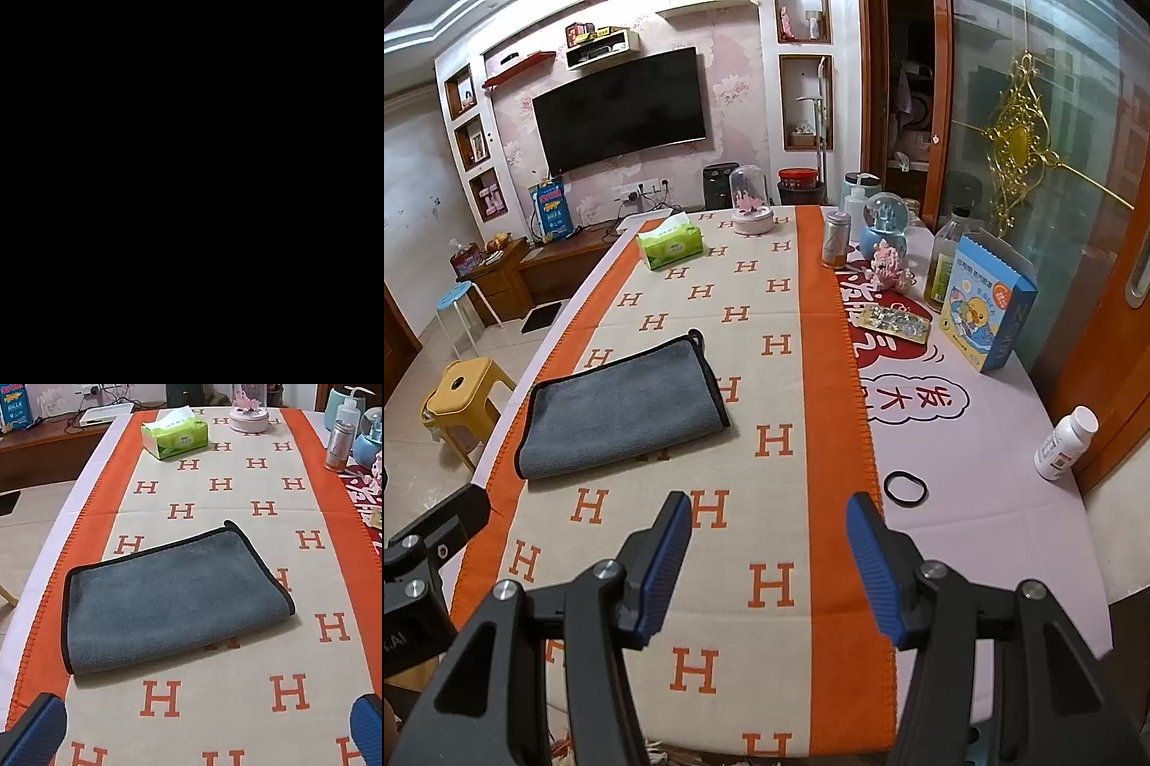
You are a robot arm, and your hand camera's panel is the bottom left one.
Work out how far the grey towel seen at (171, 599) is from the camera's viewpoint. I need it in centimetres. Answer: 45.7 centimetres
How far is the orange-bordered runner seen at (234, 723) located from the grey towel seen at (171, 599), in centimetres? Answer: 18.7 centimetres
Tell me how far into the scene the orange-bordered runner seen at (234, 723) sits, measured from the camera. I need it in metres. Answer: 0.360 metres
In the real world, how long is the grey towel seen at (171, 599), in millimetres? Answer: 297 millimetres
